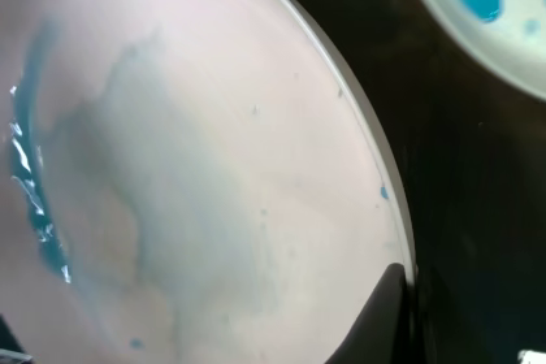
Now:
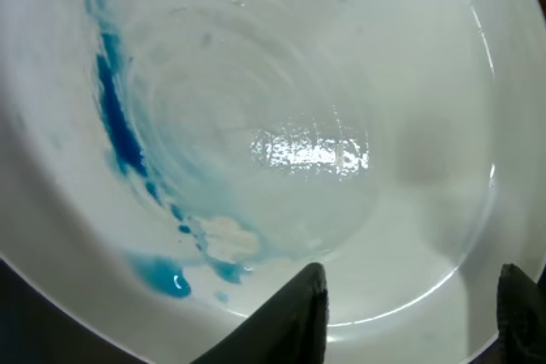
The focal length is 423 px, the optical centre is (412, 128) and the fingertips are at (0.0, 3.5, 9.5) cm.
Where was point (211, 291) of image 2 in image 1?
[522, 18]
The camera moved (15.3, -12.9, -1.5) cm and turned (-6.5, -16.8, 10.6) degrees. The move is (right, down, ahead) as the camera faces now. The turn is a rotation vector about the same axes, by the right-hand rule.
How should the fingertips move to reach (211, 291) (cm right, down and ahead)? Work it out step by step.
Match in image 1: (522, 18)
Lens distortion: small
Corrected for the turn = (522, 18) rotated by (6.5, 16.8, -10.6) degrees = (645, -88)
Parallax in x = 645 − 211 = 434 px
Pixels from centre = 645 − 412 = 233 px
Depth = (focal length × move right − pixels from centre × move ahead) ÷ parallax = (423 × 15.3 − 233 × (-1.5)) ÷ 434 = (6471.9 − (-349.5)) ÷ 434 = 6821.4 ÷ 434 = 15.7 cm
Right of the camera = (x − centre x) × depth ÷ focal length = (211 − 412) × 15.7 ÷ 423 = -7.5 cm
Down from the camera = (y − centre y) × depth ÷ focal length = (291 − 128) × 15.7 ÷ 423 = 6.0 cm
From the fingertips = (right, down, depth) − fingertips = (-7.5, 6.0, 15.7) − (0.0, 3.5, 9.5) = (-7.5, 2.5, 6.2) cm
Between the fingers? no
